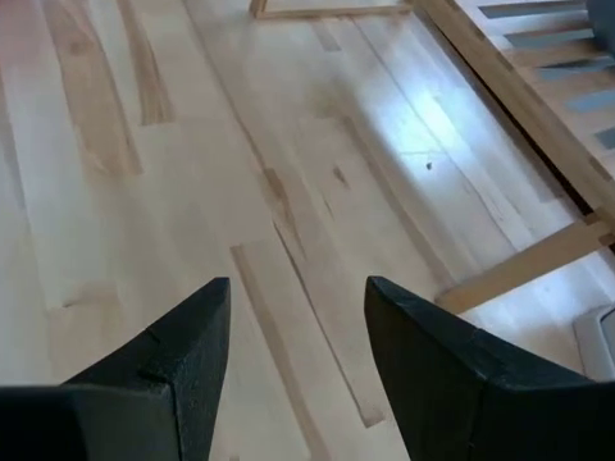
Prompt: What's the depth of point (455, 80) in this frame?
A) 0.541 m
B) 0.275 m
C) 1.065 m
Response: A

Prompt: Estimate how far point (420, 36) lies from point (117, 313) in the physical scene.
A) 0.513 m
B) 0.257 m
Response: A

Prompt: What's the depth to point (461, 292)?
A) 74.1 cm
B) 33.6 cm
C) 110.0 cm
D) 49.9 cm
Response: B

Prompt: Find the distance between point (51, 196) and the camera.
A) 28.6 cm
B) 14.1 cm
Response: A

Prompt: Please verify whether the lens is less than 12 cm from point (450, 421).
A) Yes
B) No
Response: A

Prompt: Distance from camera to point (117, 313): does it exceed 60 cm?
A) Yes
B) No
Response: B

